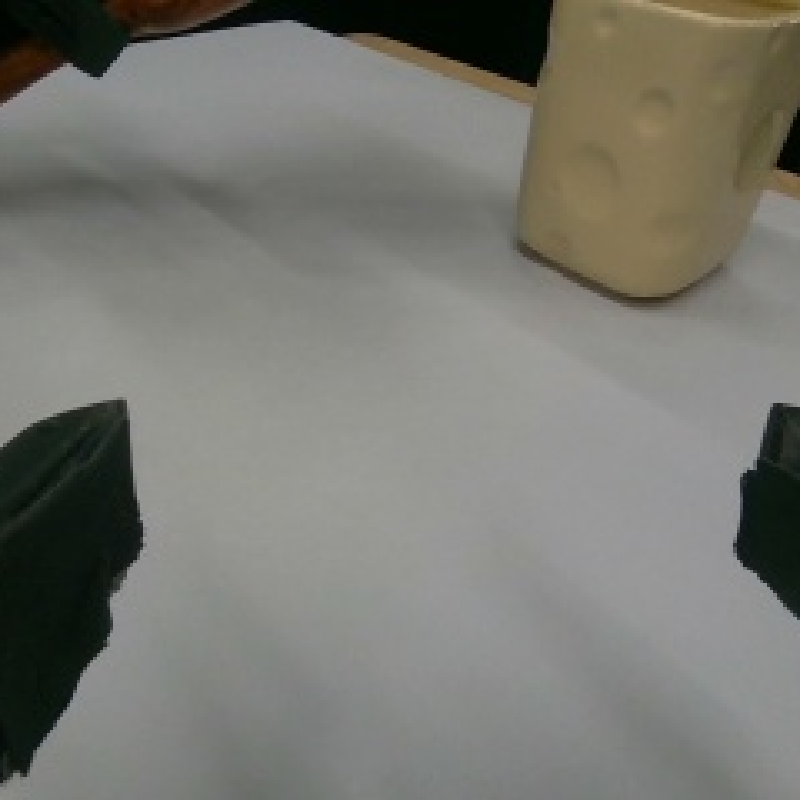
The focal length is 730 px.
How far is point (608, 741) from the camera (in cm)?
16.2
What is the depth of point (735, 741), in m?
0.163
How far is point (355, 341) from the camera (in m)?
0.277
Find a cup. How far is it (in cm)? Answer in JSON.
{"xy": [675, 81], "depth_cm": 24.7}
